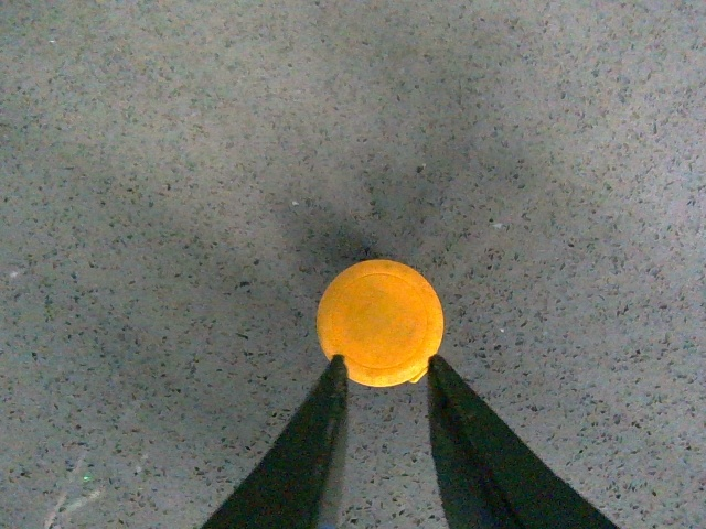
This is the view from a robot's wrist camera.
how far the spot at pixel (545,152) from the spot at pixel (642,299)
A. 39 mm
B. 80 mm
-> B
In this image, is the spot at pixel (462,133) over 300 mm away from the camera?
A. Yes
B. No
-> B
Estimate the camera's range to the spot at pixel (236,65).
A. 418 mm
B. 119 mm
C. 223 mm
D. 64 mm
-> C
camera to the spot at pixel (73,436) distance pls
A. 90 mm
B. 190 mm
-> B
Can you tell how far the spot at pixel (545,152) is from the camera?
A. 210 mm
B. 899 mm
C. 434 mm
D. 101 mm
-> A
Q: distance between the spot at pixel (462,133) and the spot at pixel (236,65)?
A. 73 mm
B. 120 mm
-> B
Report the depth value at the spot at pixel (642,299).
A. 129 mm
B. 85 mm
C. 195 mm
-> C
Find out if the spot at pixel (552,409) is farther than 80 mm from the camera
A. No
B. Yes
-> B
